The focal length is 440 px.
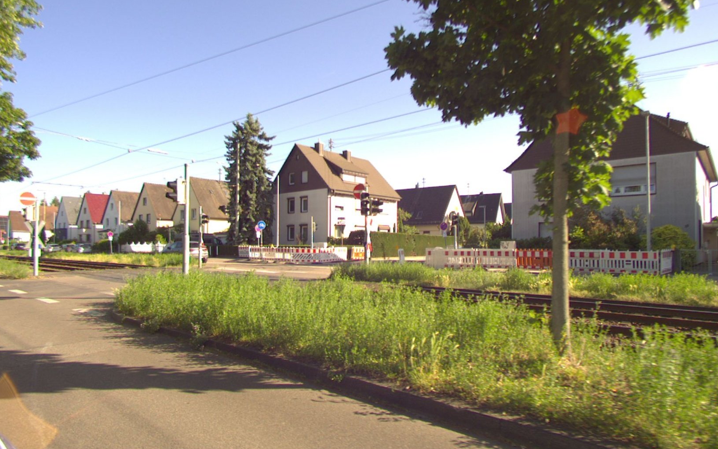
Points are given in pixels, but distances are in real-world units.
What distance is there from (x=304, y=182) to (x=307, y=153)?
3241 mm

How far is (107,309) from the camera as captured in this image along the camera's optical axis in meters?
10.0

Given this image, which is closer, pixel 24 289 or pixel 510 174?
pixel 24 289

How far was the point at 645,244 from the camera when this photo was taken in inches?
887

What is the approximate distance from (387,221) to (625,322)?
4090 cm

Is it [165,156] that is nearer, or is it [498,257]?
[498,257]

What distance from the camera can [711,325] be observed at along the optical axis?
7.71m

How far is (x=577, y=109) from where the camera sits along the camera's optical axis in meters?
4.48

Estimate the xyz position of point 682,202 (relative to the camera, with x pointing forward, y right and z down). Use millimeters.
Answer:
(24165, 17564, -1172)

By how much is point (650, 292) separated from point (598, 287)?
45.4 inches

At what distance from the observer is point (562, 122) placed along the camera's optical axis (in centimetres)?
436

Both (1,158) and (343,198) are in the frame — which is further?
(343,198)

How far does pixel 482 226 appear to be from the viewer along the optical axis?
78.6m

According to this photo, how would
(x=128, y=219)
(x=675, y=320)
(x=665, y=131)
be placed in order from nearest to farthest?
(x=675, y=320), (x=665, y=131), (x=128, y=219)

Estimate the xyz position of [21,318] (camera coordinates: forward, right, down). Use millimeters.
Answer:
(8734, -6818, 1852)

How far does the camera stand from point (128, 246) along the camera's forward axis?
58350 mm

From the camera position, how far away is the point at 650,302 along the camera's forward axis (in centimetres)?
1024

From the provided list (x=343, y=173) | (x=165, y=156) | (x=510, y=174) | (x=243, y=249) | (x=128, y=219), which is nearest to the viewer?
(x=510, y=174)

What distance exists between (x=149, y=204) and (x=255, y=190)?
33.2 meters

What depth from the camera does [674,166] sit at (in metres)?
24.5

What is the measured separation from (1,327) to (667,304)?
1369cm

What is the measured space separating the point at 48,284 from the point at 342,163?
34795 mm

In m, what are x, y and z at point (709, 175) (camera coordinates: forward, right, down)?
(31.66, 24.95, -3.37)
